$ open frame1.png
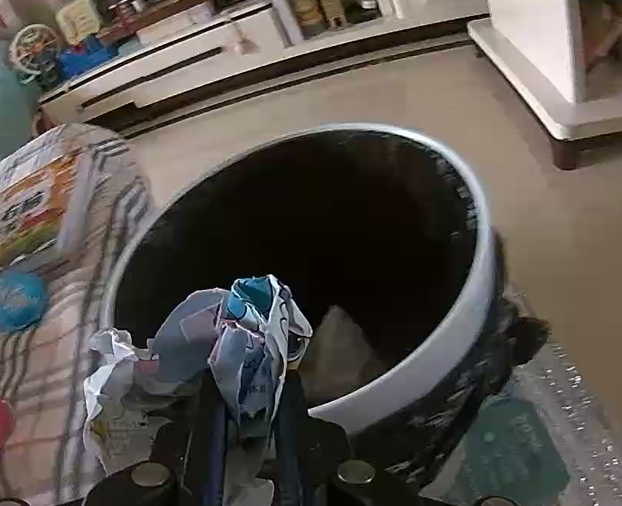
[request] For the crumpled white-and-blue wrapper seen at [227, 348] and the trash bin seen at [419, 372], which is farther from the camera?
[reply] trash bin
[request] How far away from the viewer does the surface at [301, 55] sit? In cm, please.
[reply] 160.8
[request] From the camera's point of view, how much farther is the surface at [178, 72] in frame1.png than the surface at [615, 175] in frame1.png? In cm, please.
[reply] 84.0
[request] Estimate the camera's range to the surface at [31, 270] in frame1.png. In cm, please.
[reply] 31.0
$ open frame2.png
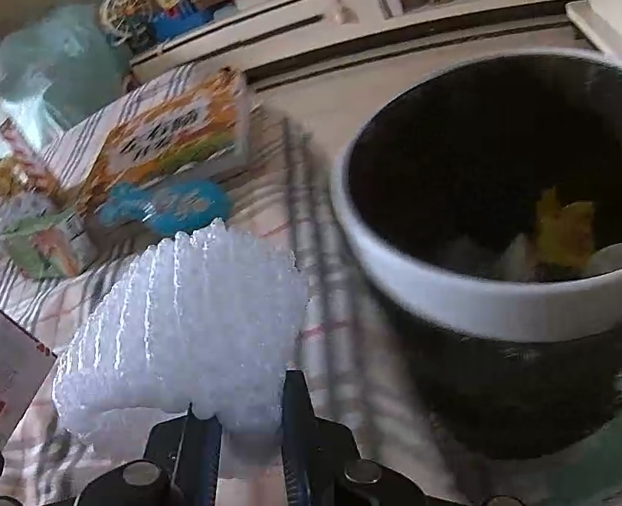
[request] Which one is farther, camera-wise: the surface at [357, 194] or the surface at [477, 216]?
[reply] surface at [477, 216]
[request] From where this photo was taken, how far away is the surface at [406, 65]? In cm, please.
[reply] 152.9
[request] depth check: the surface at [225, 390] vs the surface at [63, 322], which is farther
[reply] surface at [63, 322]
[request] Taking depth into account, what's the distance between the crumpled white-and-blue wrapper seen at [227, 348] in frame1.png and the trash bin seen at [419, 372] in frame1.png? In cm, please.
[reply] 8.4
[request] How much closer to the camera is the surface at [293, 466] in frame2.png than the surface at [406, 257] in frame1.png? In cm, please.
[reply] 21.5
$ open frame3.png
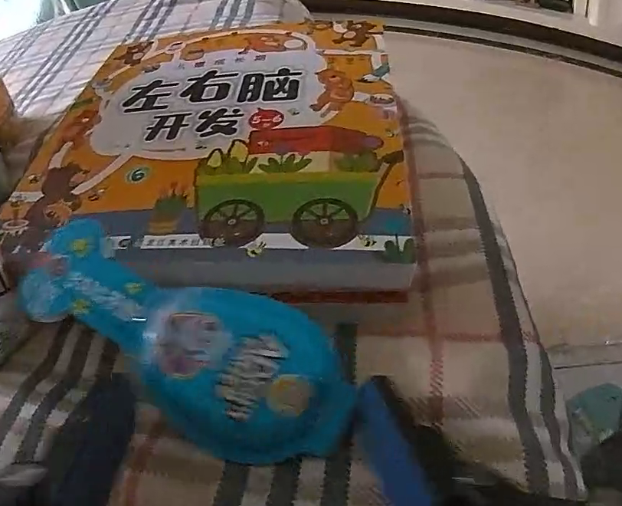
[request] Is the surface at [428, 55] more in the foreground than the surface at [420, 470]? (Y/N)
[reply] N.
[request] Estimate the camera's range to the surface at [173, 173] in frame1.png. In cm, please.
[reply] 150.7
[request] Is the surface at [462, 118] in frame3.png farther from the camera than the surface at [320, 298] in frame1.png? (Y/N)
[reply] Y.
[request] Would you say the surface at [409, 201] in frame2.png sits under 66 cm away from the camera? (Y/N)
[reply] Y.
